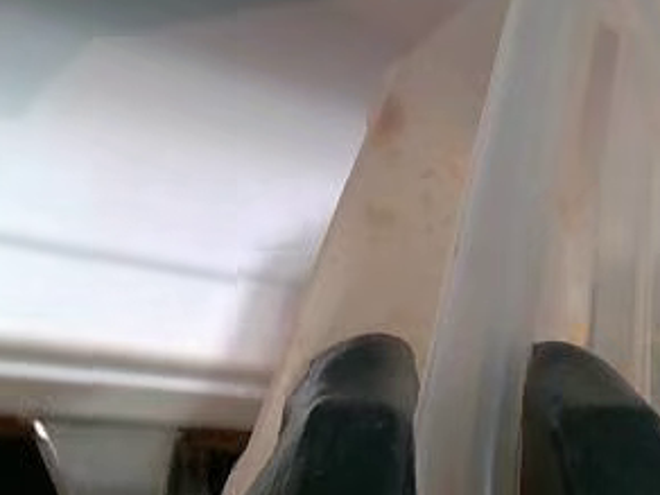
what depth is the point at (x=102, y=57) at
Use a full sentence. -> From where the picture was taken, the point at (x=102, y=57) is about 12.2 inches away.
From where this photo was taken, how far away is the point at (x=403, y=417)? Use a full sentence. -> From the viewpoint of this photo, the point at (x=403, y=417) is 3.0 inches away.
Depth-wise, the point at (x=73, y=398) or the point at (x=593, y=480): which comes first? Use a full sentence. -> The point at (x=73, y=398) and the point at (x=593, y=480) differ in depth, and the closer of them is the point at (x=593, y=480).
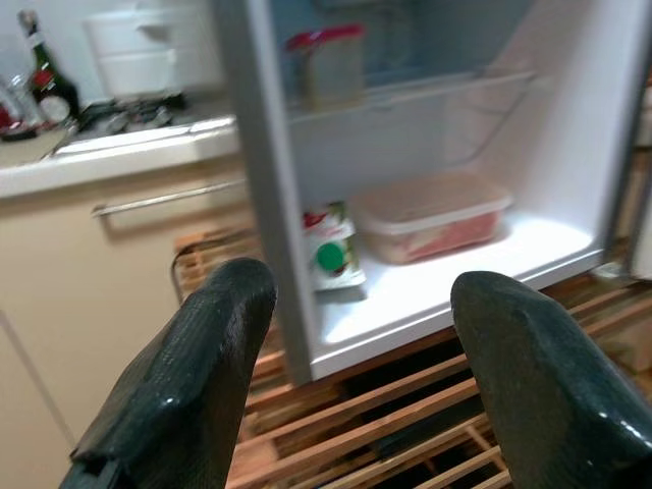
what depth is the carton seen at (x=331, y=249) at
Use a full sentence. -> From where the picture was taken, the carton seen at (x=331, y=249) is about 17.2 inches away.
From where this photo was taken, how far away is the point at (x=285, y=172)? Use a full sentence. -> From the viewpoint of this photo, the point at (x=285, y=172) is 12.2 inches away.
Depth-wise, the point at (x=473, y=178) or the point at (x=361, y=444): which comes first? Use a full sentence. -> The point at (x=473, y=178) and the point at (x=361, y=444) differ in depth, and the closer of them is the point at (x=361, y=444).
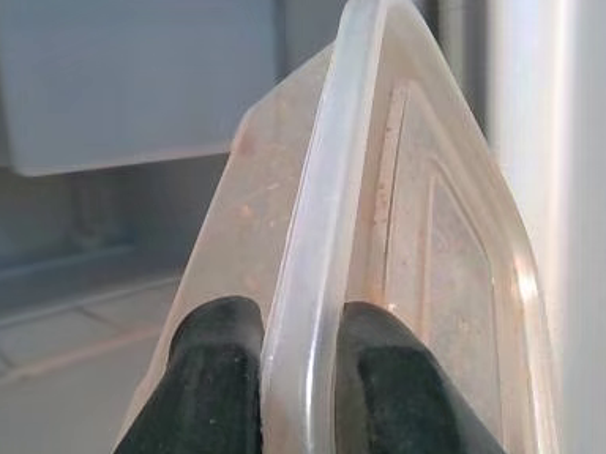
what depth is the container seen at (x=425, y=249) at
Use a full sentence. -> From where the picture was taken, the container seen at (x=425, y=249) is about 6.6 inches away.
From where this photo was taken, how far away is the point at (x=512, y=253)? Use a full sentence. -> From the viewpoint of this photo, the point at (x=512, y=253) is 9.3 inches away.
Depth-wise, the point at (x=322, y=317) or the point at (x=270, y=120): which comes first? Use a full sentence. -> The point at (x=322, y=317) and the point at (x=270, y=120) differ in depth, and the closer of them is the point at (x=322, y=317).
